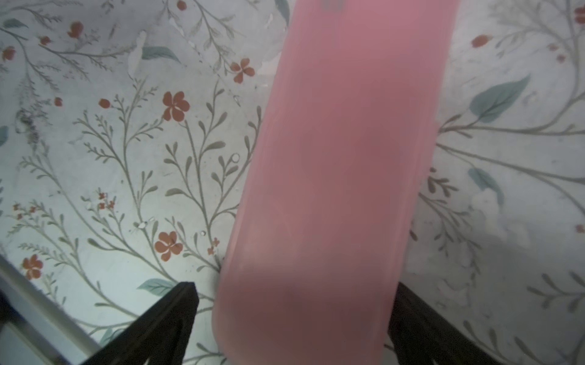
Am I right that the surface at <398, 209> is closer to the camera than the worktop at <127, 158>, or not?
Yes
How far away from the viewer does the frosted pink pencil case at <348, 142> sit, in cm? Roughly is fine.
11 cm
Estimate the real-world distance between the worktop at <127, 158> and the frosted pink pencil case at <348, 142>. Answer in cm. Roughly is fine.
14 cm
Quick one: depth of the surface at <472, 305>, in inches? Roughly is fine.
4 in
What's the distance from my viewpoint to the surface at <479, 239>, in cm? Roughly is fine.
10 cm
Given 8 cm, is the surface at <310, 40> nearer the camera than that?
No
